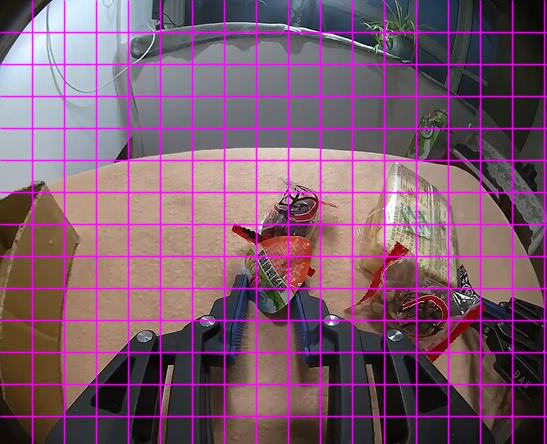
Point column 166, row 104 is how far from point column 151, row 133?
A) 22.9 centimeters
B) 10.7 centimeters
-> B) 10.7 centimeters
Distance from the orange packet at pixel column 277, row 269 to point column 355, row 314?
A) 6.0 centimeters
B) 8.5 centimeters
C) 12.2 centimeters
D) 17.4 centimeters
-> A) 6.0 centimeters
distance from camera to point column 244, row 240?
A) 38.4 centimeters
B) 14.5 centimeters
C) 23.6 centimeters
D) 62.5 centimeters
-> B) 14.5 centimeters
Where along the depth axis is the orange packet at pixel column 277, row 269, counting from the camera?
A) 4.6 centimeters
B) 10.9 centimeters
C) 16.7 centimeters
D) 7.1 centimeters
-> B) 10.9 centimeters
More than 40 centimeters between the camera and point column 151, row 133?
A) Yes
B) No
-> A) Yes
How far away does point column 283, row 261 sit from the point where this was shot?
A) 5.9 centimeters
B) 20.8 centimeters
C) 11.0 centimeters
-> C) 11.0 centimeters
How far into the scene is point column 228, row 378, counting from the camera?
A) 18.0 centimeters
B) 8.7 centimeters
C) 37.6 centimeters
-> B) 8.7 centimeters
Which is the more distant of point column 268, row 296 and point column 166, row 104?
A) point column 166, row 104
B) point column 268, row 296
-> A) point column 166, row 104
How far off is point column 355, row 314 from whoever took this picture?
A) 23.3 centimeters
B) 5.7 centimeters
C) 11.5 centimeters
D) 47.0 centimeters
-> C) 11.5 centimeters
